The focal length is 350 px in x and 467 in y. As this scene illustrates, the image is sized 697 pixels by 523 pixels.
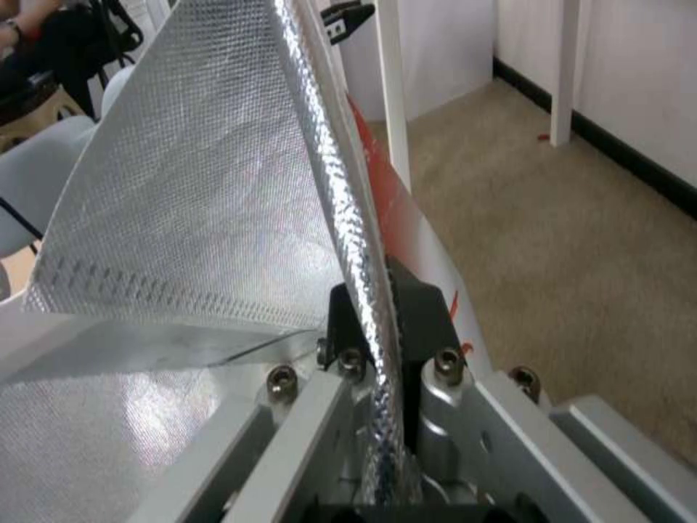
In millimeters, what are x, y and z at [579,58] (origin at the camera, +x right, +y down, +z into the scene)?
(675, -448, 1021)

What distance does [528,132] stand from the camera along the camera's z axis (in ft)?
3.862

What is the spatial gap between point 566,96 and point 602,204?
11.00 inches

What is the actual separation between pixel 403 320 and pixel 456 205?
1029mm

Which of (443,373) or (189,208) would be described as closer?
(443,373)

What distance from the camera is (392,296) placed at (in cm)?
10.7

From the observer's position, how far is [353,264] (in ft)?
0.332

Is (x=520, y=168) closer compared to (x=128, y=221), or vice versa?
(x=128, y=221)

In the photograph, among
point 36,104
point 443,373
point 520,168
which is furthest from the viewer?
point 36,104

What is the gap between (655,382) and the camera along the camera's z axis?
0.641 meters

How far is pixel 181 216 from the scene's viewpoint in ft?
0.509

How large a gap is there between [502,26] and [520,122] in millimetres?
342

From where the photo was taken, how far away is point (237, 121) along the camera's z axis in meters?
0.145

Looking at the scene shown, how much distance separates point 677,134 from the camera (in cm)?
81.1

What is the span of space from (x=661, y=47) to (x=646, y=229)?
31.0 centimetres

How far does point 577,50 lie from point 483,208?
0.444 meters

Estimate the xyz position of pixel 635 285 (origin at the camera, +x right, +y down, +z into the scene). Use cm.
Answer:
(62.8, 3.8, 76.4)

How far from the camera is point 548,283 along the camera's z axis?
0.830 meters

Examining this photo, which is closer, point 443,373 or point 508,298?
point 443,373

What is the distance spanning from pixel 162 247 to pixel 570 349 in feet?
2.591

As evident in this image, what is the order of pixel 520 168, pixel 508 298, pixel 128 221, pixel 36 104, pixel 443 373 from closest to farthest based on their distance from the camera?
pixel 443 373
pixel 128 221
pixel 508 298
pixel 520 168
pixel 36 104

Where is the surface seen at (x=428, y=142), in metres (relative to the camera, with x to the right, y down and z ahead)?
(0.295, -0.338, 1.326)

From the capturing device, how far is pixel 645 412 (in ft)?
2.016
